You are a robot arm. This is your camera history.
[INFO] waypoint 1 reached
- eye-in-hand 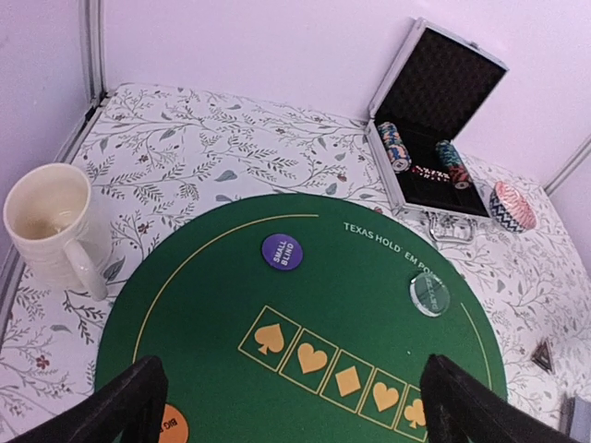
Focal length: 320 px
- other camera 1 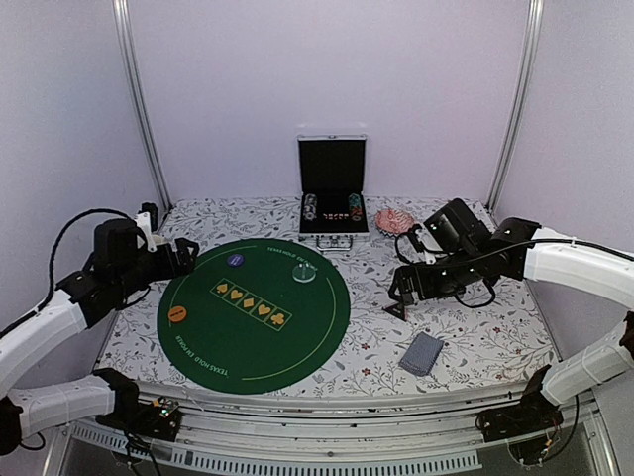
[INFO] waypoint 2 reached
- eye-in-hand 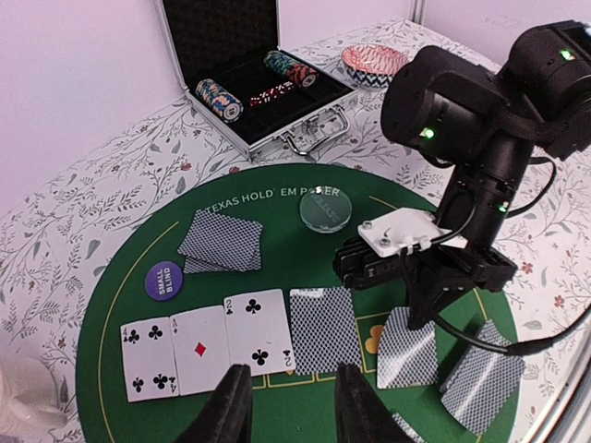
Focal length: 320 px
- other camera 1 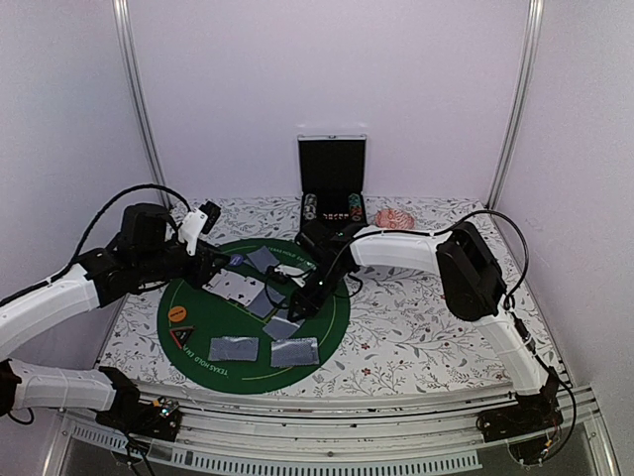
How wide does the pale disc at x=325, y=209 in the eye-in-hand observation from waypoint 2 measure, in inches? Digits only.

2.4

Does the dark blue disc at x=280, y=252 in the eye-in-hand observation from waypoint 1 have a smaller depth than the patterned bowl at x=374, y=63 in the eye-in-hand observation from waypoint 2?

yes

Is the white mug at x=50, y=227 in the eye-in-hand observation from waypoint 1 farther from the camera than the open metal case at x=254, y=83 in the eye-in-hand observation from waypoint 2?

no

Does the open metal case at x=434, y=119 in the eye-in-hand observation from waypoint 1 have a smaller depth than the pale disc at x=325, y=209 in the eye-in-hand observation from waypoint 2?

no

